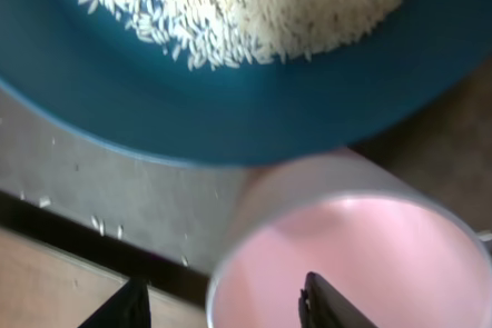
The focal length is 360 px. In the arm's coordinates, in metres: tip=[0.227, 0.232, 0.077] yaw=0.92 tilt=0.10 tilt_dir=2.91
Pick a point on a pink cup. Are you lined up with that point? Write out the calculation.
Pink cup: pixel (332, 220)
Where the gripper would land: (227, 185)
Gap right in the picture ≈ 0.050 m
Gap up in the picture ≈ -0.013 m
Picture right, in the arm's axes = (cos(yaw), sin(yaw)) = (cos(0.92), sin(0.92)) = (0.606, 0.796)
Picture up, in the arm's axes = (-sin(yaw), cos(yaw)) = (-0.796, 0.606)
Move = gap right * picture right + gap up * picture up = 0.050 * (0.606, 0.796) + (-0.013) * (-0.796, 0.606) = (0.041, 0.032) m
Goal = tip + move = (0.227, 0.232) + (0.041, 0.032) = (0.268, 0.264) m
Distance to move = sqrt(0.041^2 + 0.032^2) = 0.052 m
Lined up (within 0.02 m)? 0.052 >= 0.02, so no
